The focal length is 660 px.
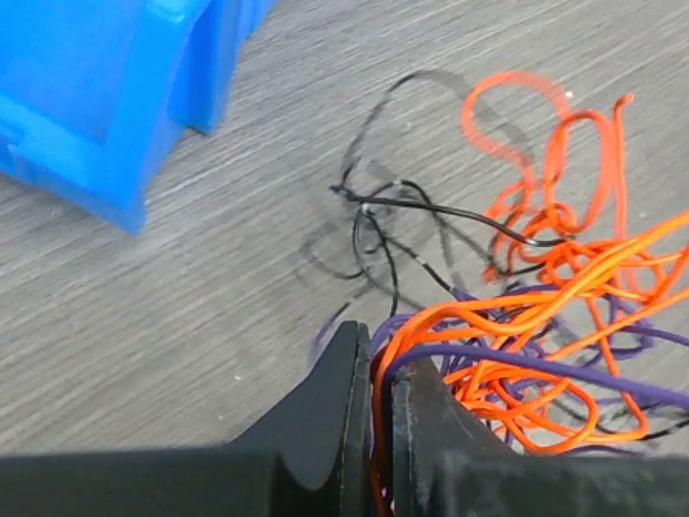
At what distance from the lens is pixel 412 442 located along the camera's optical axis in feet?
0.283

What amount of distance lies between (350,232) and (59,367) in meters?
0.126

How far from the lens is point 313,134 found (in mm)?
302

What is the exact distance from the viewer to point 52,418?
24.7 cm

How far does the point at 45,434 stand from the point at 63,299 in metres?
0.050

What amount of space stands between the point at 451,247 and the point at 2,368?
18.6 cm

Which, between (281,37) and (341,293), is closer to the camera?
(341,293)

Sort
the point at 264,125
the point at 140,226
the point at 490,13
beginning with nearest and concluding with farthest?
the point at 140,226
the point at 264,125
the point at 490,13

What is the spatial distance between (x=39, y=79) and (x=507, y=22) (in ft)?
0.735

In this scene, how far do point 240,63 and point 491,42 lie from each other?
0.424 feet

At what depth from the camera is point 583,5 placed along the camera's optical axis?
1.179 feet

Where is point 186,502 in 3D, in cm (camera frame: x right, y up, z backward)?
(-0.8, -1.3, -3.4)

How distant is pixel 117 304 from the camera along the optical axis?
0.263m

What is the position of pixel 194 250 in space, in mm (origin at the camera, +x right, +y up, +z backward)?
(-60, 3, -275)

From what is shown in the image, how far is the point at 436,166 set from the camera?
31.1cm

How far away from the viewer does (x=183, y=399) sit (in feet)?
0.846

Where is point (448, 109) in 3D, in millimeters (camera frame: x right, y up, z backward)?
(51, 72, -321)

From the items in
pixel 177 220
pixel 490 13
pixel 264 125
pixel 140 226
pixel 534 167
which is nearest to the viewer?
pixel 140 226

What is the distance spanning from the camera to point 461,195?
309 millimetres

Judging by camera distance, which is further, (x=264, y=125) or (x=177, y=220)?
(x=264, y=125)

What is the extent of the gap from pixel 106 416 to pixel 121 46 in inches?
6.05

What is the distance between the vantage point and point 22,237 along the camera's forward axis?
263 mm

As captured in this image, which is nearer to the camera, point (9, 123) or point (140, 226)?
point (9, 123)
